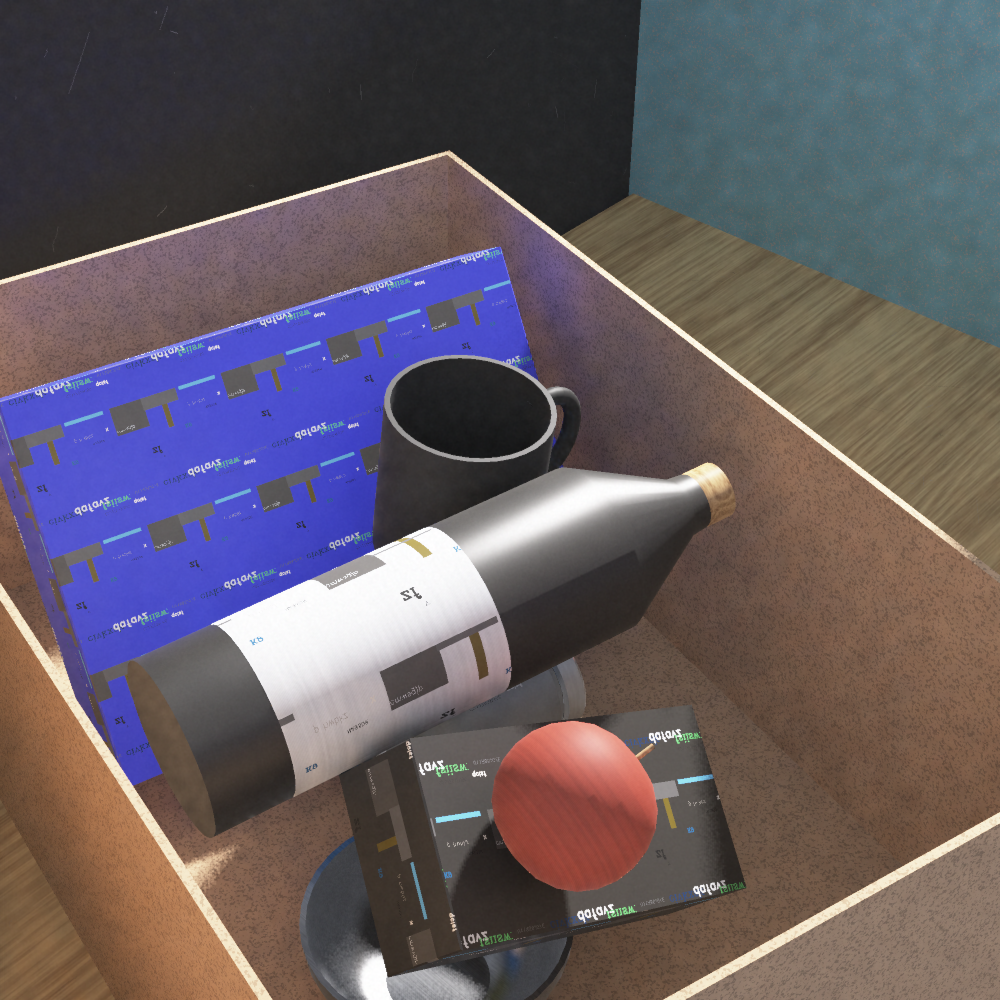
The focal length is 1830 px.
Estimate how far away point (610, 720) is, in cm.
88.6
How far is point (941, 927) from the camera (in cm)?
76.0
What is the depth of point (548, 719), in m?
1.032
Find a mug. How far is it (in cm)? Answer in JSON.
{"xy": [463, 425], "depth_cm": 101.5}
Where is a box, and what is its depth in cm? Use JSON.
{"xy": [469, 869], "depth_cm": 79.9}
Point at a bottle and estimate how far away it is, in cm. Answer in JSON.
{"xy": [411, 635], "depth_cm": 83.1}
